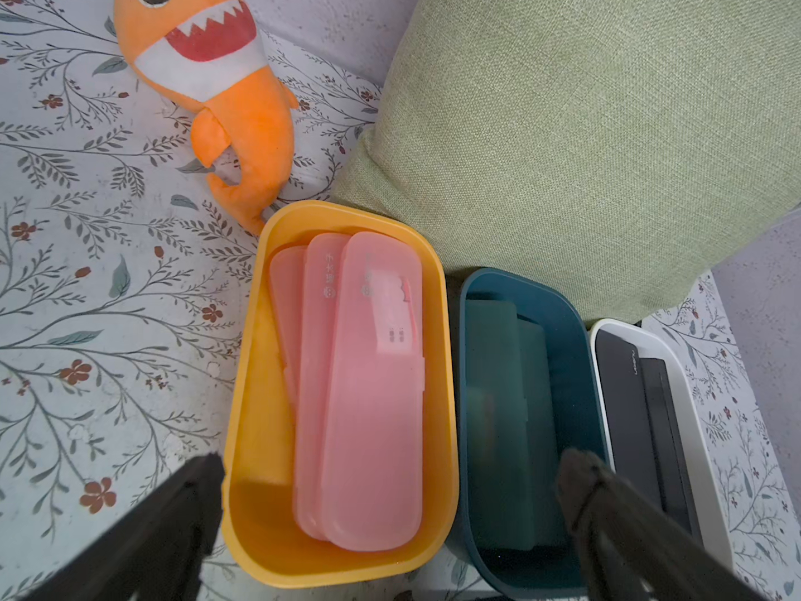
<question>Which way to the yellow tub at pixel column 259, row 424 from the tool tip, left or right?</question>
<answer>Left, as far as I can tell.</answer>
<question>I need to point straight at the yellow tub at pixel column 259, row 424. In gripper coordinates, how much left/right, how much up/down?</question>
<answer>In the gripper's own frame, pointing the fingers straight at the yellow tub at pixel column 259, row 424 calls for a shift of 4.2 inches left and 5.6 inches down.</answer>
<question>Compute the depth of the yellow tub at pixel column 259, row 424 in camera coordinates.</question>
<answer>The camera is 11.1 inches from the yellow tub at pixel column 259, row 424.</answer>
